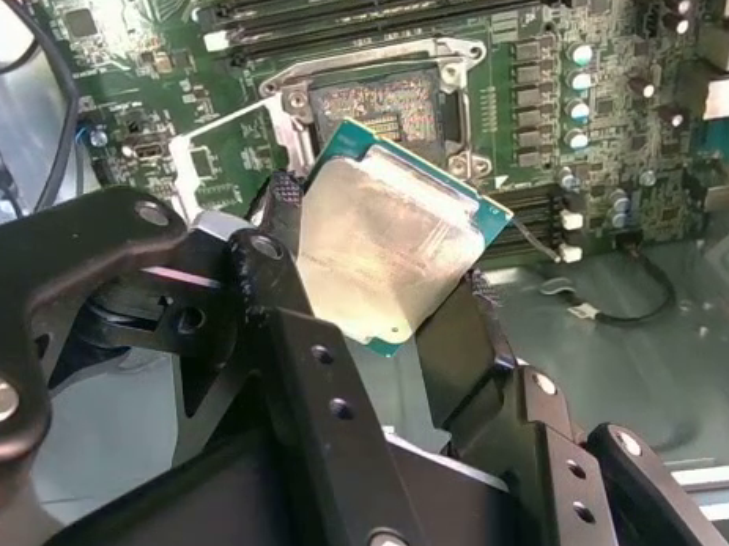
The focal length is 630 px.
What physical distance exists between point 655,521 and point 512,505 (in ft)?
0.086

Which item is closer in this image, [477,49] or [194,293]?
[194,293]

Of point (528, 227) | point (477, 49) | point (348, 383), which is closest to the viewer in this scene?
point (348, 383)

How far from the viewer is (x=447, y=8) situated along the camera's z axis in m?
0.270

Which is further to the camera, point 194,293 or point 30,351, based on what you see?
point 194,293

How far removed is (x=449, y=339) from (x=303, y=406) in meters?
0.074

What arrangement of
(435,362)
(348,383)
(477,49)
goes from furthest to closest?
1. (477,49)
2. (435,362)
3. (348,383)

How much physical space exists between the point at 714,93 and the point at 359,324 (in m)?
0.203

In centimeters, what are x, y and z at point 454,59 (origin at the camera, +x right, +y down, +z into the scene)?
(3.9, -9.4, 27.9)

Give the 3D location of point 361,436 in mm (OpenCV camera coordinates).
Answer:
(0, 20, 75)

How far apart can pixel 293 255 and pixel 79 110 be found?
0.716ft

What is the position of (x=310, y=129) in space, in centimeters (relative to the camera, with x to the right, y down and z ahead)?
(-2.5, -6.7, 29.4)

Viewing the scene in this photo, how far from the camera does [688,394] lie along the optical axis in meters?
0.259

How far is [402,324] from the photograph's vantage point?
6.18 inches

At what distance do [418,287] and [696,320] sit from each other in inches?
7.85

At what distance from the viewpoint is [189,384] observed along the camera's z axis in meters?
0.105

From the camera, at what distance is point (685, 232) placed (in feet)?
1.113

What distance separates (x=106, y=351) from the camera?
95mm

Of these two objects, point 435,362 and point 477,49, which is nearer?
point 435,362

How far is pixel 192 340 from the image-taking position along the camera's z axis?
0.105 m

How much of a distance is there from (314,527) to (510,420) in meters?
0.056

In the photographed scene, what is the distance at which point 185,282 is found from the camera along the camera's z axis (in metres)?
0.101

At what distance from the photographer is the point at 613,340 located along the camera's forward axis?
0.295 meters
